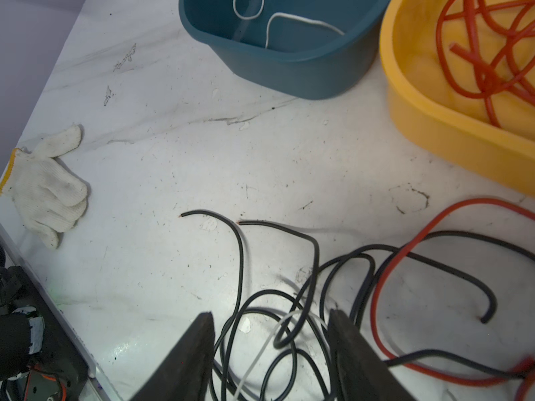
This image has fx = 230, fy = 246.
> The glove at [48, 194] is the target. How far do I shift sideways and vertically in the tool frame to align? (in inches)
left 11.0 in / down 1.7 in
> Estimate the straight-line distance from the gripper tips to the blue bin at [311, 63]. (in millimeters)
131 mm
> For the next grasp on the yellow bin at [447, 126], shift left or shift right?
right
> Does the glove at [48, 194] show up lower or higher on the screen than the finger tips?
higher
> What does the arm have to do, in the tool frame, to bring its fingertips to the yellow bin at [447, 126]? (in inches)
right 3.2 in / up 2.7 in / forward 1.6 in
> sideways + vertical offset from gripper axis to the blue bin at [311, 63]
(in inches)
right 1.1 in / up 3.6 in
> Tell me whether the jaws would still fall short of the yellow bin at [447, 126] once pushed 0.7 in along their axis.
yes
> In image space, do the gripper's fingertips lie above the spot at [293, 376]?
yes
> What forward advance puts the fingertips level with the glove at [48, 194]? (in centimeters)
19.9 cm
